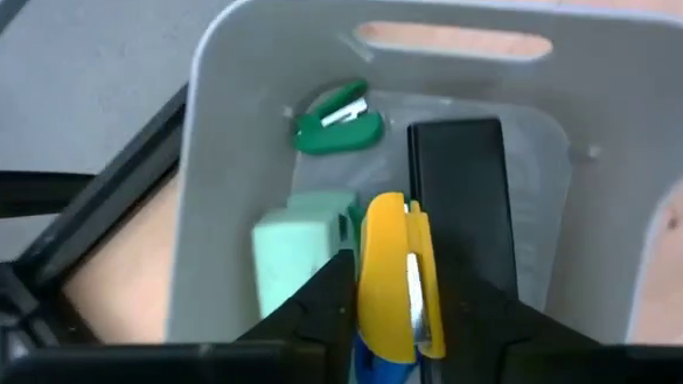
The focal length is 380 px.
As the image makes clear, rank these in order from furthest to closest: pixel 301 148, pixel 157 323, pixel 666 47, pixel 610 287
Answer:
pixel 157 323 > pixel 301 148 > pixel 610 287 > pixel 666 47

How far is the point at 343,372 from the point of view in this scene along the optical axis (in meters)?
0.077

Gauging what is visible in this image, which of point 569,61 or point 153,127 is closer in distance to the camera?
point 569,61

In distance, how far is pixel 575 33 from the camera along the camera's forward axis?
0.093m

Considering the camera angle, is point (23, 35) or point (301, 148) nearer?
point (301, 148)

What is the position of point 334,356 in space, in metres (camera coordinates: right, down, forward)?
(-0.001, 0.028, 0.064)

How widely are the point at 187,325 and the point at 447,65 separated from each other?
0.120m

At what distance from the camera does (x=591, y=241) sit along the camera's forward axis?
0.139 m

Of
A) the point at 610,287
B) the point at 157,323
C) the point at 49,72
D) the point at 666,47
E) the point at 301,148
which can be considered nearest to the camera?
the point at 666,47

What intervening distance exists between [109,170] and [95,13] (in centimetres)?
108.6

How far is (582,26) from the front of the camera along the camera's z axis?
8.9 centimetres

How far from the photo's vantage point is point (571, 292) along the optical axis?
148 mm

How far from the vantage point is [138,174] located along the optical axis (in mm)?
184

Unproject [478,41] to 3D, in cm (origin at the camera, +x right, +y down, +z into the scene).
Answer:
(6.1, -6.7, 16.6)

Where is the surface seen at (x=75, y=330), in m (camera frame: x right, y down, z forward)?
(-0.145, 0.076, 0.207)

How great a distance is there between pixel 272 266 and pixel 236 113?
0.172ft

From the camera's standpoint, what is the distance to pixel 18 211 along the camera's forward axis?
0.241m

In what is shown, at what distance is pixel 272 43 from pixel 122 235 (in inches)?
5.85

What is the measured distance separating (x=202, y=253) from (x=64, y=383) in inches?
3.27

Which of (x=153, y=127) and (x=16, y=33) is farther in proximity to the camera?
(x=16, y=33)

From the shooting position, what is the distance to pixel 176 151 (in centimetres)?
18.3

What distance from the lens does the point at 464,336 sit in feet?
0.243

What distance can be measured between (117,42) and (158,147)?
102.7 cm
